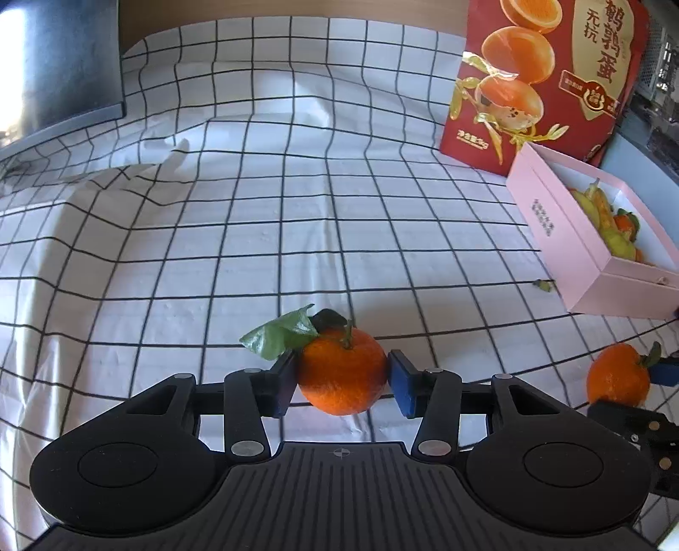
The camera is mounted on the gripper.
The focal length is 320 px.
* **width of the tangerine at (340, 374) in scene:** 3.9 cm
* **camera depth of the pink box at (597, 282):** 18.9 cm
